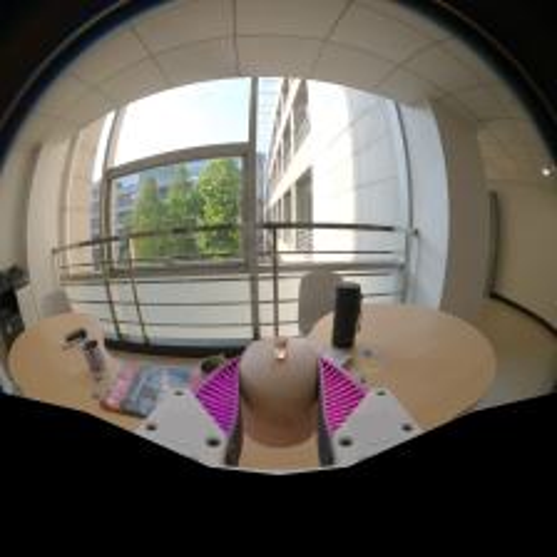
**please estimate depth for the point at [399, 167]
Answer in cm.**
187.5 centimeters.

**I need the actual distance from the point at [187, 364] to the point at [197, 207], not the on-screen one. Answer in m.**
1.413 meters.

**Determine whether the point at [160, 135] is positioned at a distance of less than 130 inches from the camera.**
Yes.

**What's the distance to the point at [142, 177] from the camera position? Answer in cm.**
160.4 centimeters.

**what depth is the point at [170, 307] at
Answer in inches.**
72.3 inches.

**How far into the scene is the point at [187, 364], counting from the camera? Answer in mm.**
1778 millimeters.

